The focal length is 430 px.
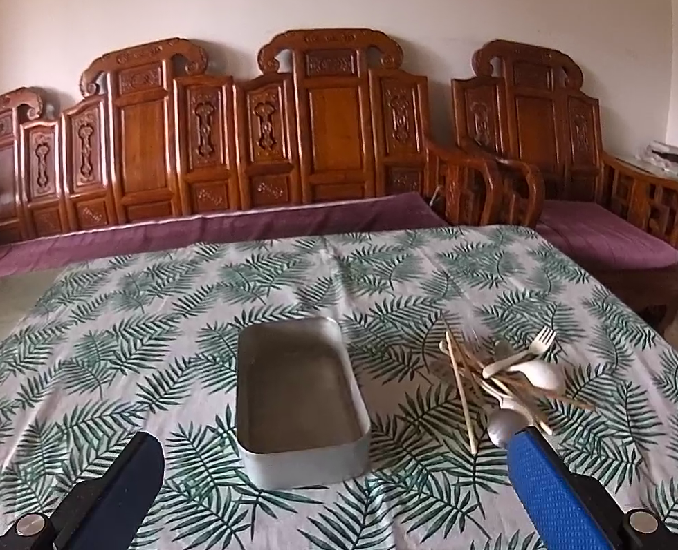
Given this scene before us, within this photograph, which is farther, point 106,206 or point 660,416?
point 106,206

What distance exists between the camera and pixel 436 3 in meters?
1.363

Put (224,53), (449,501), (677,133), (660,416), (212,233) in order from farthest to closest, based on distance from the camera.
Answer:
(677,133)
(224,53)
(212,233)
(660,416)
(449,501)

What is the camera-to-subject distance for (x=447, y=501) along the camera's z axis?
33.5 cm

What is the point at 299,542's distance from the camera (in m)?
0.301

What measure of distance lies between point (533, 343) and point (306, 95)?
1.210 meters

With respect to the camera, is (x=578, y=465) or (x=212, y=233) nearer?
(x=578, y=465)

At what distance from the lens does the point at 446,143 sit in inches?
60.85

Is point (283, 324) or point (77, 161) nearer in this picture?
point (283, 324)

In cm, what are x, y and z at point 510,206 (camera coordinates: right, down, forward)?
(49.2, -20.5, 114.6)

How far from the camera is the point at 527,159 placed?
1.534 m

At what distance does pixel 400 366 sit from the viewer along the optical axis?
512 millimetres

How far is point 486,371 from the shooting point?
18.52 inches

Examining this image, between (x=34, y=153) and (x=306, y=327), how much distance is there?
1551 mm

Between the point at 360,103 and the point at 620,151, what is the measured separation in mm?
1248

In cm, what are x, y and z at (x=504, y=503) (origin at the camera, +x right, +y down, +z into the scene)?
(15.2, 20.4, 32.5)

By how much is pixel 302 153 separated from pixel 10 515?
1370 mm

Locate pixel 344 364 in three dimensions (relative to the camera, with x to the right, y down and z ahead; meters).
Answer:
(0.007, 0.100, 0.468)

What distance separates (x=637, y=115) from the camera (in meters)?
1.569

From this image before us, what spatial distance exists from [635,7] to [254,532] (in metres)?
2.399

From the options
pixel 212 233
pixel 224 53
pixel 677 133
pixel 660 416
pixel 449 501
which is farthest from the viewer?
pixel 677 133

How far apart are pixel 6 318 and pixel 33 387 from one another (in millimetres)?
281

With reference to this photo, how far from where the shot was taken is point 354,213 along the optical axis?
1.351m
